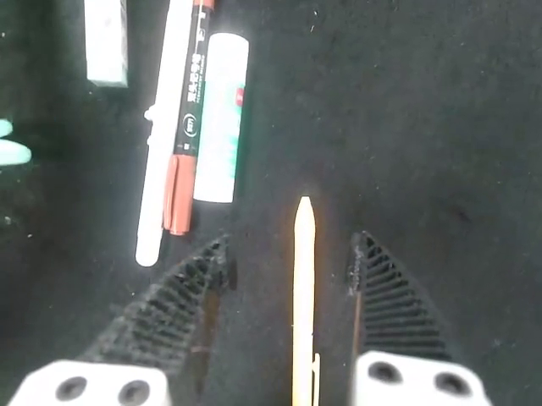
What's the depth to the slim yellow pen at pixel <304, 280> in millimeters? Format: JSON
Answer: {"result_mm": 205}
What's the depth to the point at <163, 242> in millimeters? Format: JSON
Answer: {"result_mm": 202}
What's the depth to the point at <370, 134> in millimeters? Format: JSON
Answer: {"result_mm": 212}
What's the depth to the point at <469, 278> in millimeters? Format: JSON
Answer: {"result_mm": 221}
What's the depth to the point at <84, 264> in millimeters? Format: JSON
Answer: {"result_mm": 199}
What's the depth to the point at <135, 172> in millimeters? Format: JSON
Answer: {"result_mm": 199}
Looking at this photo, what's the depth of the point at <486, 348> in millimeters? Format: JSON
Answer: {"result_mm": 224}
